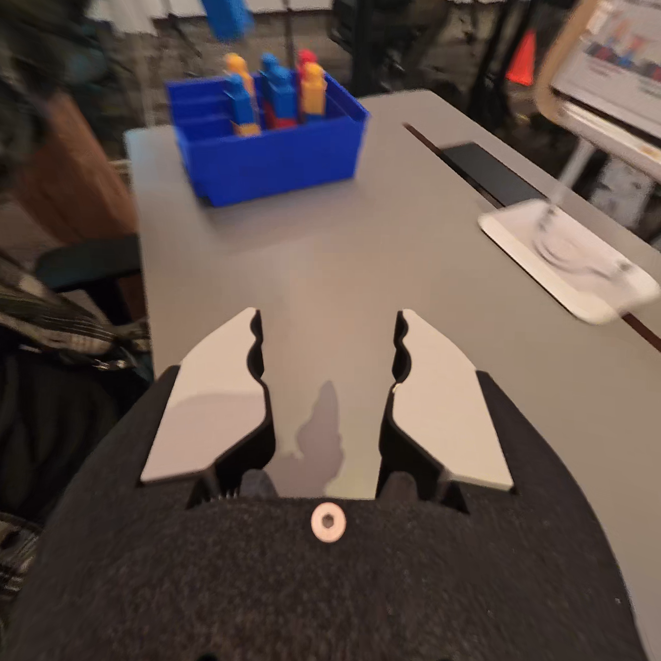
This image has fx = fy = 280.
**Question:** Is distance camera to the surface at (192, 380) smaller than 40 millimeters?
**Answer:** no

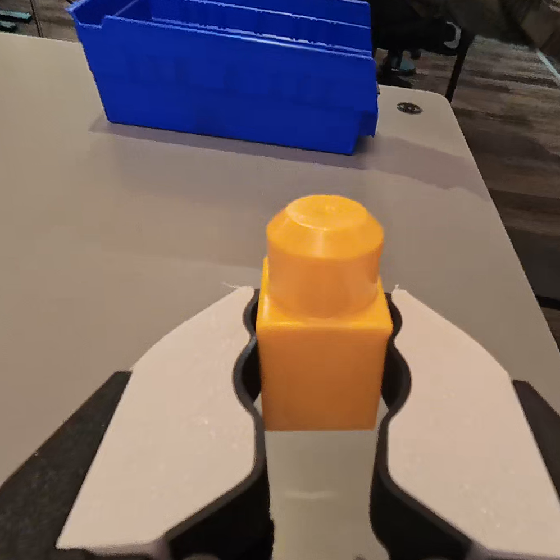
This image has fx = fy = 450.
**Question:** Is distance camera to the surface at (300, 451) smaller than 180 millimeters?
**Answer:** no

